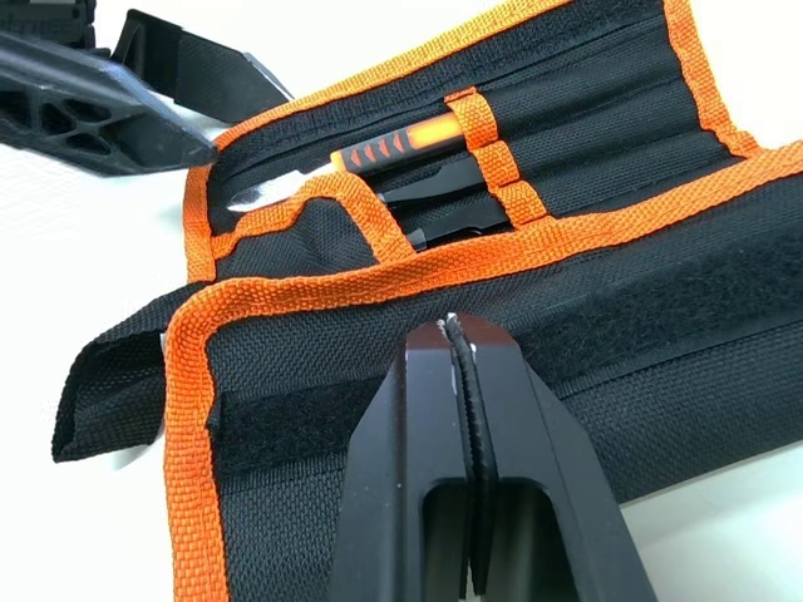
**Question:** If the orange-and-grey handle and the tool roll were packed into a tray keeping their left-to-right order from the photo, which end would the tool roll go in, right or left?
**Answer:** right

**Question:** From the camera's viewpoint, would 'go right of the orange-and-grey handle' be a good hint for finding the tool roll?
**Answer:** yes

